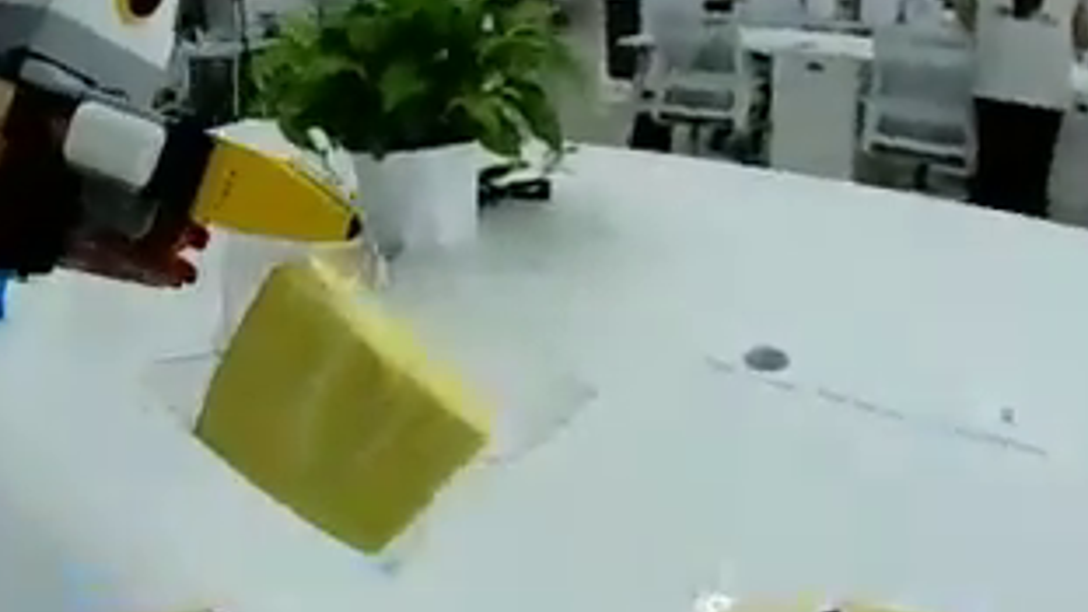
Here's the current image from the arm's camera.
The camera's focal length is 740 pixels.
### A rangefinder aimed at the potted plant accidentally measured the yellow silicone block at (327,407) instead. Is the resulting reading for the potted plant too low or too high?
Too low.

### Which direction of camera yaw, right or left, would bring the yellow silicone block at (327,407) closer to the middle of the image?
Left.

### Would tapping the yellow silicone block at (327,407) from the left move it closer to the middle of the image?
Yes.

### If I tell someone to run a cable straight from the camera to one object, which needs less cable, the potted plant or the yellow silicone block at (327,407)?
The yellow silicone block.

